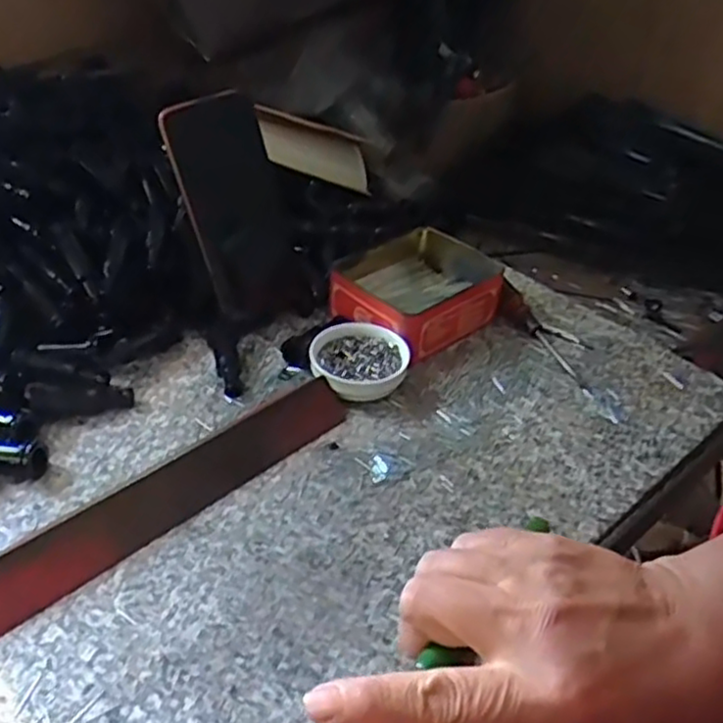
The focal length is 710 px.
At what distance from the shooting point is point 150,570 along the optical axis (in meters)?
0.40

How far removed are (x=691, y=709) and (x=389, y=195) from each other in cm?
64.9

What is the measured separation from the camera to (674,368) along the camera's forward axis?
1.925 feet

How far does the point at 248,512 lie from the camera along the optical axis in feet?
1.44

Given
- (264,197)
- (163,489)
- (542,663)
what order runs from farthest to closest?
(264,197) > (163,489) > (542,663)

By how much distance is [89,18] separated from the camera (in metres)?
0.69

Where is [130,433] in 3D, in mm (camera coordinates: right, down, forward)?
(-158, 49, 490)

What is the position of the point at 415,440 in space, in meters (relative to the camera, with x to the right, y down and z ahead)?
(0.038, 0.055, 0.498)

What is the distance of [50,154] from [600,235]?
55.2cm

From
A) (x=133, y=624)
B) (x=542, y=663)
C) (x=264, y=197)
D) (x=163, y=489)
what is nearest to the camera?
(x=542, y=663)

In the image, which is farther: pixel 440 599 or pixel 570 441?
pixel 570 441

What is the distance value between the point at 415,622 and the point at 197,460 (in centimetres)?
22.6

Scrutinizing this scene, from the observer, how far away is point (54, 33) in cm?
70.4

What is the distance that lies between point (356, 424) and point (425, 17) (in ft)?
1.70

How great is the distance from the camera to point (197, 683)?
0.35 m

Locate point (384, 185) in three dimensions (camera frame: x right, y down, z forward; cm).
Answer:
(2.6, -20.2, 82.0)

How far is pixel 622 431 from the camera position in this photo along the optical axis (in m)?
0.52

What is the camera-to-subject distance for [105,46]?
71.4cm

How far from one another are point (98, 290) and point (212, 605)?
0.869 ft

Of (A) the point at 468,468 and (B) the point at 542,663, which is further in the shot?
(A) the point at 468,468

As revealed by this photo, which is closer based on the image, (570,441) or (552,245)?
(570,441)

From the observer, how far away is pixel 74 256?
1.788 feet
